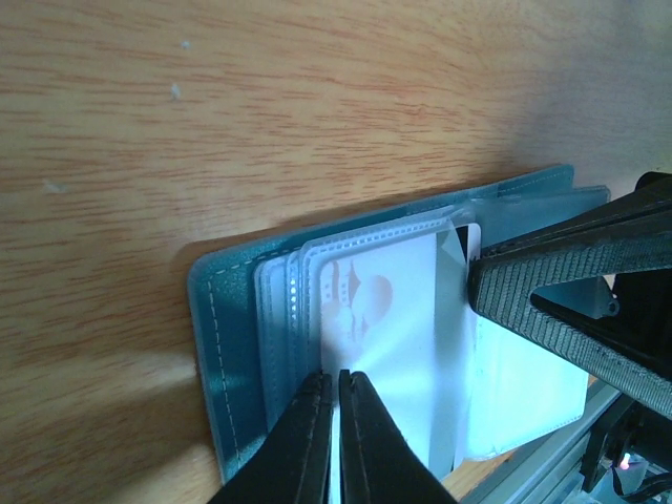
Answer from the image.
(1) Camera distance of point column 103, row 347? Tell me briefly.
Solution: Depth: 2.8 inches.
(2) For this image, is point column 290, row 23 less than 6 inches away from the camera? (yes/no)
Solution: Yes.
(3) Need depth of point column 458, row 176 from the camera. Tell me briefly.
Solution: Estimated at 4.8 inches.
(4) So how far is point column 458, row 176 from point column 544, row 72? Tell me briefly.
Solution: roughly 2.0 inches
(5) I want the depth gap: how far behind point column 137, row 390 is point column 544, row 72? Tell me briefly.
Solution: My estimate is 2.3 inches.
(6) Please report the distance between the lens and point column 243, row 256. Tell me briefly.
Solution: Roughly 3.2 inches from the viewpoint.
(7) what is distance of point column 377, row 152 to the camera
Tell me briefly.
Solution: About 3.9 inches.
